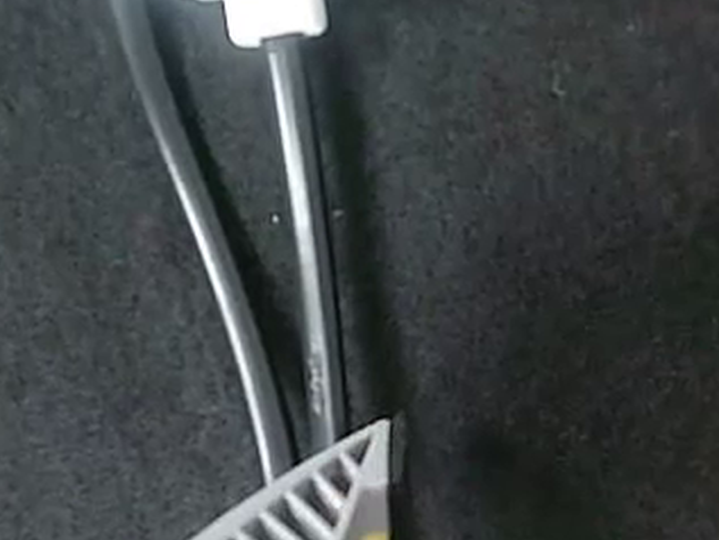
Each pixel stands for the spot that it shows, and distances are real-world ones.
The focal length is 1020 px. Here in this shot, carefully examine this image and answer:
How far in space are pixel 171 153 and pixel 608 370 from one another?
6.3 centimetres

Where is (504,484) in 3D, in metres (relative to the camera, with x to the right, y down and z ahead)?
(0.018, 0.027, 0.126)

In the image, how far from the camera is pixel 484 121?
0.12 meters

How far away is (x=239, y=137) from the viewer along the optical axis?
0.14 m

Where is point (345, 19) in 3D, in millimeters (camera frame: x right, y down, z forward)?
(-2, -31, 129)

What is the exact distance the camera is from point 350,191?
5.13 inches

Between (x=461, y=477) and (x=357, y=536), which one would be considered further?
(x=461, y=477)

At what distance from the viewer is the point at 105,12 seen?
0.462ft

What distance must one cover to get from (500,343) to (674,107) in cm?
3.5

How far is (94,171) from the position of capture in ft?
0.47

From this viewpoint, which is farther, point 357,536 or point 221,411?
point 221,411

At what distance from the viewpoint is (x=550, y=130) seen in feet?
0.40

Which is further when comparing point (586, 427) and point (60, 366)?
point (60, 366)

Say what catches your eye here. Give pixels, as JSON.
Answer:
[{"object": "black cable", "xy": [298, 218]}]

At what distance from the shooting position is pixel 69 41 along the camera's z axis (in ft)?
0.47

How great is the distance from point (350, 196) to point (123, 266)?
0.111ft

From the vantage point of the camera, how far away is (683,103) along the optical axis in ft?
0.38
